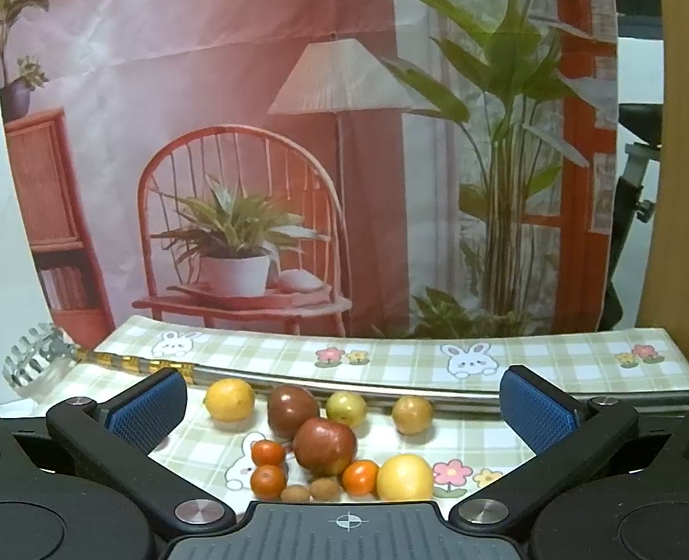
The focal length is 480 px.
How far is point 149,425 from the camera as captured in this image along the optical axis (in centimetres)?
10.7

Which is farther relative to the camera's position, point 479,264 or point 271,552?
point 479,264

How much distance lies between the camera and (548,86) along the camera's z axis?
710 millimetres

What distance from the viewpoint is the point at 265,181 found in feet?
2.766

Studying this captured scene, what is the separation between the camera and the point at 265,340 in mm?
757

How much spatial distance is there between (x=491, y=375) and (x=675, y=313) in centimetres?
32.0

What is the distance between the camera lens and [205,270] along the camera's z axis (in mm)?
935

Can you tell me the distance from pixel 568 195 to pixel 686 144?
264 mm

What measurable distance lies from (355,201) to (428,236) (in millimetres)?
145

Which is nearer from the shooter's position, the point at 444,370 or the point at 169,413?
the point at 169,413

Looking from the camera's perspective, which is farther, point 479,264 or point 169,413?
point 479,264

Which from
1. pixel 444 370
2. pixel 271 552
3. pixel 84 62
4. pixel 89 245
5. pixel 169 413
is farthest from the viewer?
pixel 89 245

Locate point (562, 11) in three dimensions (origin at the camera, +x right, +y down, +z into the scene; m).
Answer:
(0.363, -0.439, 0.651)

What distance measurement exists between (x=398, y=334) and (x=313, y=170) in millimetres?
360

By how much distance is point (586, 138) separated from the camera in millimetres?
736

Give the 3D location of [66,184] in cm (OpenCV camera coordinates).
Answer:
(-58.4, -19.4, 88.1)

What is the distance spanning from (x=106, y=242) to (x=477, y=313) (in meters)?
0.766

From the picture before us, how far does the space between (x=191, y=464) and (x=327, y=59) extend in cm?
63.5

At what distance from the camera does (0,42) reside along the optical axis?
0.759 metres

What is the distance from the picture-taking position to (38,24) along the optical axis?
74.1 centimetres

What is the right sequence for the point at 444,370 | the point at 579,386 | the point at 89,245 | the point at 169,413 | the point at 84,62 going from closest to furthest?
the point at 169,413
the point at 579,386
the point at 444,370
the point at 84,62
the point at 89,245

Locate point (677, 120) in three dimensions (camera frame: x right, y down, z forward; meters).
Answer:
(0.473, -0.219, 0.538)

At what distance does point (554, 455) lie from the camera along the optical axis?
0.072 meters
